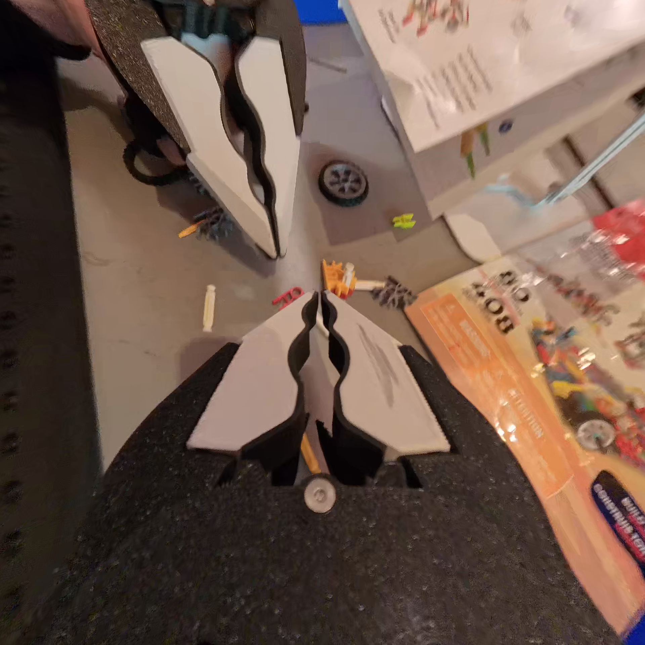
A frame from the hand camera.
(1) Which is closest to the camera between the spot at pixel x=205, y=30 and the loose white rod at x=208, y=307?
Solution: The spot at pixel x=205, y=30.
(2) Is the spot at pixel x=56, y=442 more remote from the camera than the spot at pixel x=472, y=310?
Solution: No.
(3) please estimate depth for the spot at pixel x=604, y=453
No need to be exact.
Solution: Approx. 20 cm.
